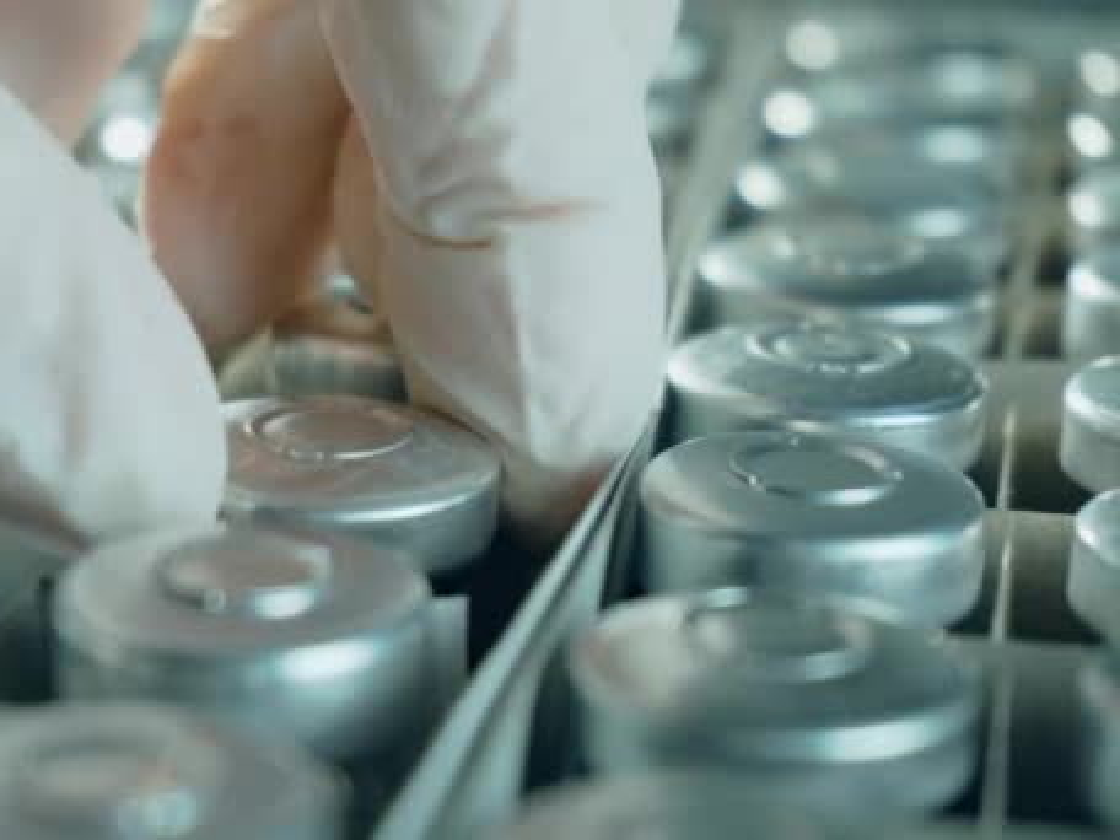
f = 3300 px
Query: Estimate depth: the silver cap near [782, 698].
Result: 16.1 centimeters
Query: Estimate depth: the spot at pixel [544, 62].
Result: 19.7 centimeters
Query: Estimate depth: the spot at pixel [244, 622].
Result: 16.7 centimeters
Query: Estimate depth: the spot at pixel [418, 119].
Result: 19.8 centimeters
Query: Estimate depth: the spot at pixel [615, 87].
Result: 20.3 centimeters
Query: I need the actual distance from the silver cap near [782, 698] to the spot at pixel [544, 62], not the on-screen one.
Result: 5.1 centimeters
